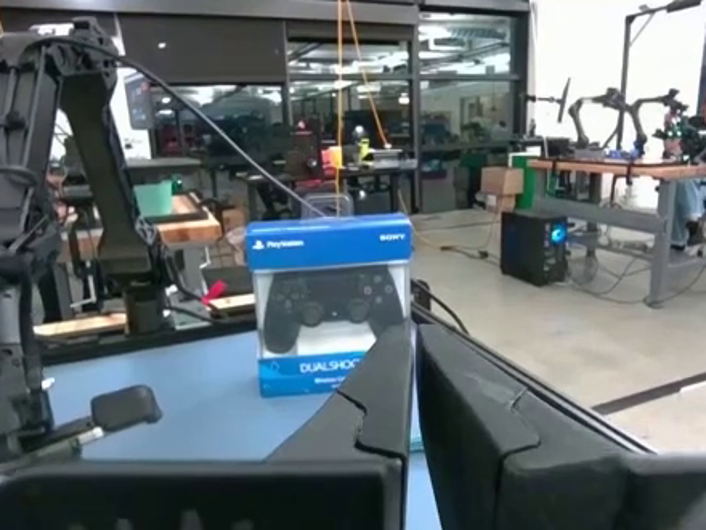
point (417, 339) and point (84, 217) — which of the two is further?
point (84, 217)

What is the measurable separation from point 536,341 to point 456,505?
8.761ft

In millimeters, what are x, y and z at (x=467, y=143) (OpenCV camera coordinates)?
(1188, -1249, 5306)

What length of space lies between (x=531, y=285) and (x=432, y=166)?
2218 millimetres

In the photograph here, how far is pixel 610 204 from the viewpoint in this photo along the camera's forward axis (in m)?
3.335

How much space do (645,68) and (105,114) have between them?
428.8 cm

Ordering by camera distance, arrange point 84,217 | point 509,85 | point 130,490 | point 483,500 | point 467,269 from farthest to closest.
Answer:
point 509,85 > point 467,269 > point 84,217 > point 483,500 > point 130,490

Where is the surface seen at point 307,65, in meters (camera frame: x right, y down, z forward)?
(-0.401, -1.781, 4.637)

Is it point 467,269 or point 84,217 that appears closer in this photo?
point 84,217

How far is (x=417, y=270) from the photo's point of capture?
3.861 meters

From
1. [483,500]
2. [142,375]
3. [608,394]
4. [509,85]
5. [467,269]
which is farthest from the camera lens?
[509,85]

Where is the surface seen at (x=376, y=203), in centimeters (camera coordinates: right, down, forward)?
(21.0, -54.1, 454.7)

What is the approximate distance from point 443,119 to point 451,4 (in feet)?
3.490

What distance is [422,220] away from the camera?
5.389m

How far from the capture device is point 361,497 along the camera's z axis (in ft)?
0.109

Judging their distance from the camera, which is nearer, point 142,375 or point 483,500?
point 483,500

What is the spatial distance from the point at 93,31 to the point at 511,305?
283.2cm

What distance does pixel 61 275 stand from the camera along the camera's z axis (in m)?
1.634

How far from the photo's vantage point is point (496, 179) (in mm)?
5390

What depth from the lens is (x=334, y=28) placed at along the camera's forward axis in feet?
15.195

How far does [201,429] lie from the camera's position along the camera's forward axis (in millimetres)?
510

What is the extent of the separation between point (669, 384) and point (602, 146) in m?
1.947

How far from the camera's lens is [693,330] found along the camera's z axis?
101.57 inches
